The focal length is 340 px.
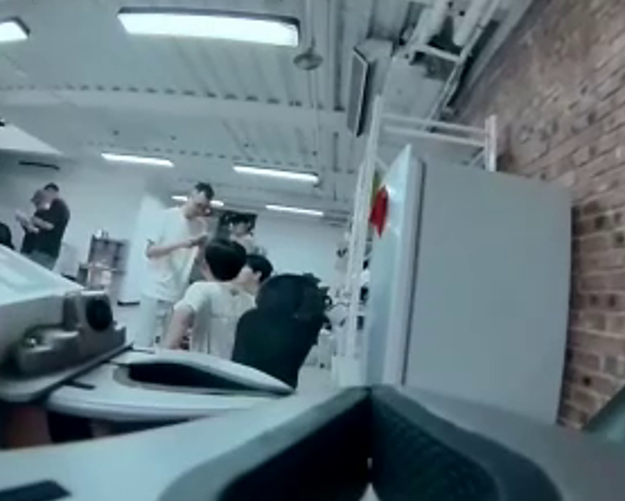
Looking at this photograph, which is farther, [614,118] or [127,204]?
[127,204]

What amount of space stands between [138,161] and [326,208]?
2526 mm

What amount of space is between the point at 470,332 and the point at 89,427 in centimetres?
87.2

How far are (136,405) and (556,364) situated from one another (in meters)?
1.055

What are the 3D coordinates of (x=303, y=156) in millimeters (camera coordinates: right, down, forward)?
(-125, -1105, 3971)

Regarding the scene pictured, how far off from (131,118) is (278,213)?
216.3 centimetres

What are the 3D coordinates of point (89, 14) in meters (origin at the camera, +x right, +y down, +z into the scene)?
(-1.928, -1.843, 2.255)

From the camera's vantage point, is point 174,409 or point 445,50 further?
point 445,50

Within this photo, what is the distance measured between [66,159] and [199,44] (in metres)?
3.472

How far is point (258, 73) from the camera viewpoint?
2925 millimetres

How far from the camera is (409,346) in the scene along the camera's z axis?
0.829m

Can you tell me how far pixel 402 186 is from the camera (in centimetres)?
88.9

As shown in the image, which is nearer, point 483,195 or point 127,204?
point 483,195

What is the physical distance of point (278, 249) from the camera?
13.973ft

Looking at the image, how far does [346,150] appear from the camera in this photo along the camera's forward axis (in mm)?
3655

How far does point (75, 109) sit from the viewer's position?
12.863ft

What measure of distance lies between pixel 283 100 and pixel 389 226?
2864 millimetres

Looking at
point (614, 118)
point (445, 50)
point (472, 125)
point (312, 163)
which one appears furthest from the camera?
point (312, 163)

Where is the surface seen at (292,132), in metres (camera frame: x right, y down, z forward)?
(-0.249, -1.301, 3.658)

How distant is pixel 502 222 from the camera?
33.25 inches

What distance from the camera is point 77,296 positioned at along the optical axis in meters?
0.183

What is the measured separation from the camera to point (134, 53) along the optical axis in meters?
2.797

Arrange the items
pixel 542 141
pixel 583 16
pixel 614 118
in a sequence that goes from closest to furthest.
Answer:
pixel 614 118 → pixel 583 16 → pixel 542 141
